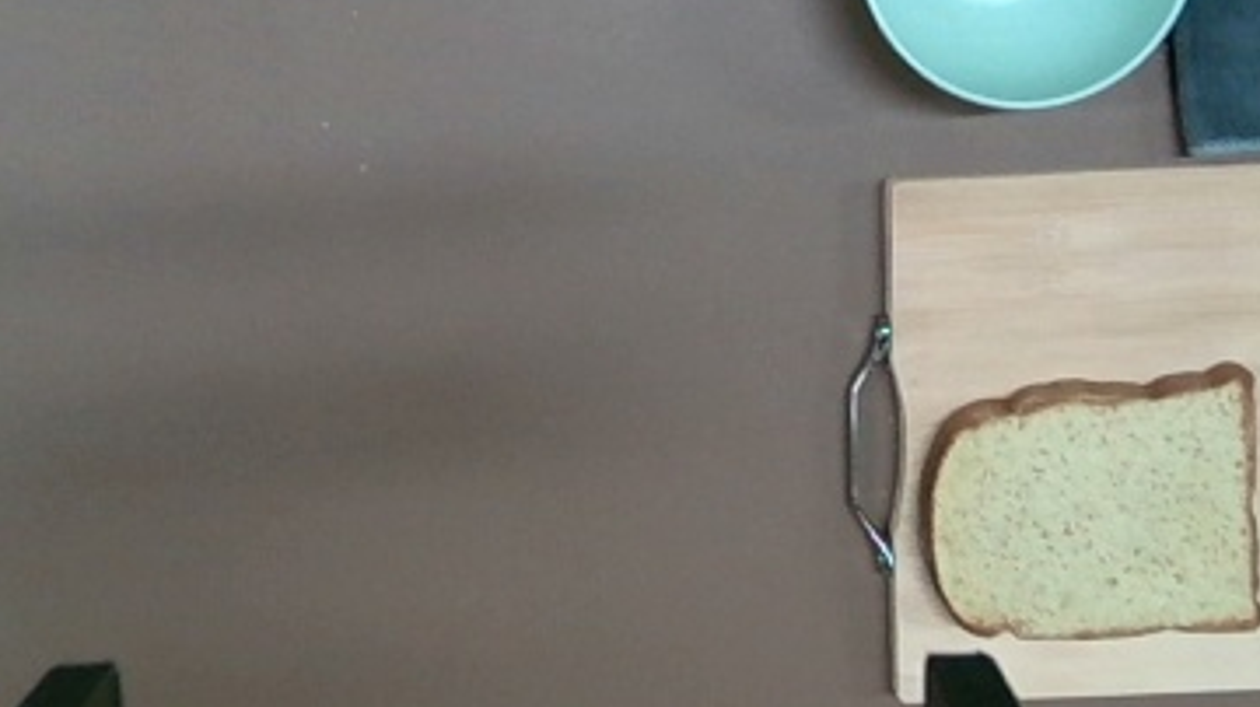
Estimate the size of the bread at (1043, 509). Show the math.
True size ≈ 14.3 cm
Edges: (924, 517), (1256, 495)
Size in the image = √((1256 − 924)² + (517 − 495)²) = 333 px
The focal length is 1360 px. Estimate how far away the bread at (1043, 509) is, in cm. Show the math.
Depth = focal length × true size / size in the image = 1360 × 14.3 / 333 = 58.4 cm
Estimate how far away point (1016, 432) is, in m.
0.59
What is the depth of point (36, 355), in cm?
59.6
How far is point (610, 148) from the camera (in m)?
0.58
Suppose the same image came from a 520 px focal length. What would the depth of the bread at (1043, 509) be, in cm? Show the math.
Depth = focal length × true size / size in the image = 520 × 14.3 / 333 = 22.3 cm
